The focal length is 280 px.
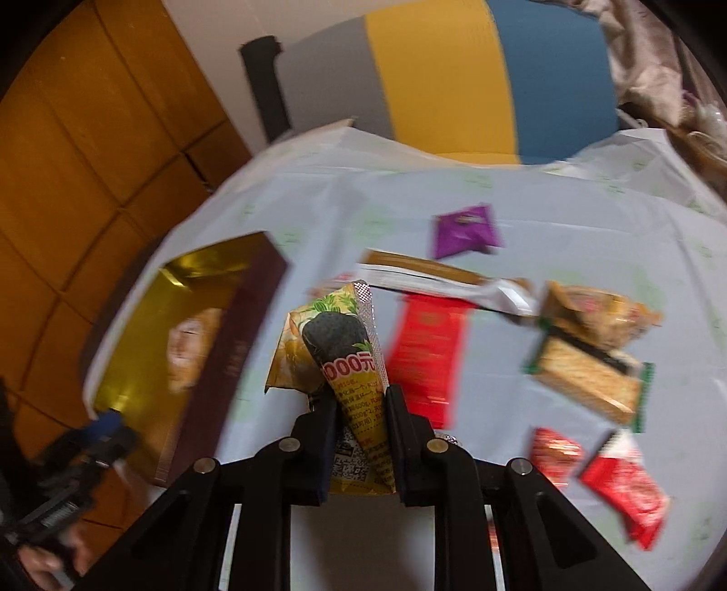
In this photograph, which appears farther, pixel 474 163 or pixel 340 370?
pixel 474 163

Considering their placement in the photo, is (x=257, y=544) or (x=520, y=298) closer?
(x=257, y=544)

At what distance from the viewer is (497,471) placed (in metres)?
0.066

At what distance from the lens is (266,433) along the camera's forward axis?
0.205m

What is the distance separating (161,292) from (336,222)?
0.328m

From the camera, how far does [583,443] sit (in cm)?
12.9

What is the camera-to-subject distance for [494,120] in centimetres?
60.2

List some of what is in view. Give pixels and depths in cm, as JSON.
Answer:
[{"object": "cone snack", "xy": [349, 355], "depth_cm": 10.8}]

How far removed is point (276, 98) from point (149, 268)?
819mm

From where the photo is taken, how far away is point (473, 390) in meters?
0.179

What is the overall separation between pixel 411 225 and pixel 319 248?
0.108 meters

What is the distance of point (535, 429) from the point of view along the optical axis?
0.487 feet

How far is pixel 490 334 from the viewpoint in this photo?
7.80 inches

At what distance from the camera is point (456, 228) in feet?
0.777

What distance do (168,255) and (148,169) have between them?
2.064 feet

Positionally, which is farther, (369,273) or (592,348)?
(369,273)

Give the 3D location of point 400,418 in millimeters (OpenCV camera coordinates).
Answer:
(13, 34, 90)

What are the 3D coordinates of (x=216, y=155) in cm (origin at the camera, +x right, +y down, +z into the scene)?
(-71.0, -79.2, 107.0)
